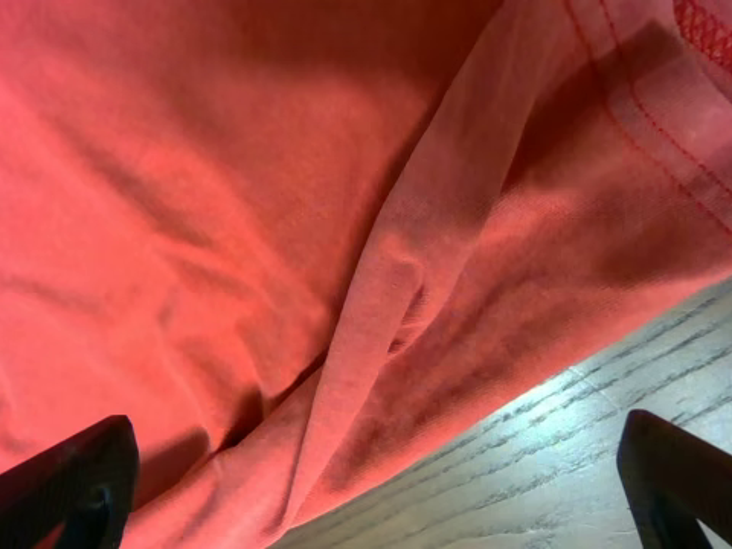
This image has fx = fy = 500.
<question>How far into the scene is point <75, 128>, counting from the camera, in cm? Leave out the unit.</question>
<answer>16.7</answer>
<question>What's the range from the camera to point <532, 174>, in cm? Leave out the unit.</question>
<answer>13.3</answer>
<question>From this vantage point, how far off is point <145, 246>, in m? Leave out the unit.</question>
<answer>0.176</answer>
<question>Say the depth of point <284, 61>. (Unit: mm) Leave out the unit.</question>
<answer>141</answer>
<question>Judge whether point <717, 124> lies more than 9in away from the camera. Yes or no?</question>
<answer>No</answer>
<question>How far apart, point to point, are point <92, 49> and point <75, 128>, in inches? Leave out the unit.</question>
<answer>1.1</answer>
